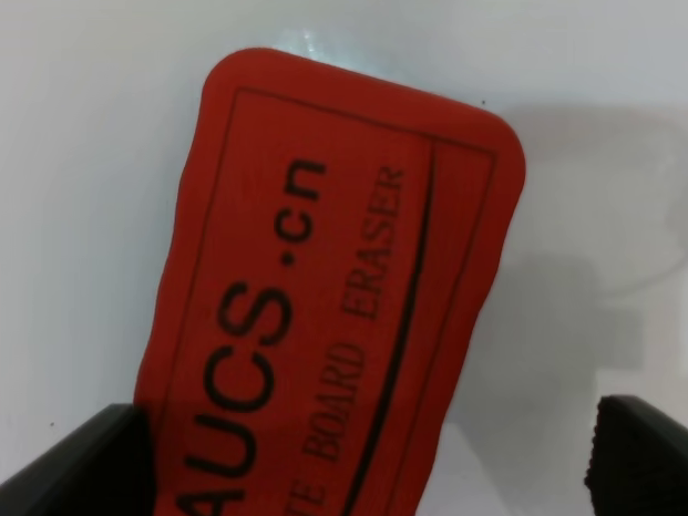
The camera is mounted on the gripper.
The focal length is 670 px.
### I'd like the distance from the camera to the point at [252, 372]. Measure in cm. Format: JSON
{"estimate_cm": 11.8}

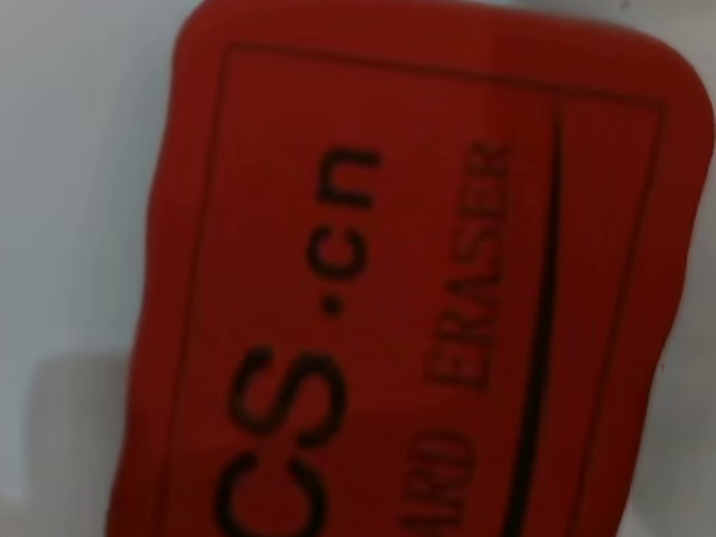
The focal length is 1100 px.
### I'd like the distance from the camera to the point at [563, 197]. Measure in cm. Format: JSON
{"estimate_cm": 11.2}

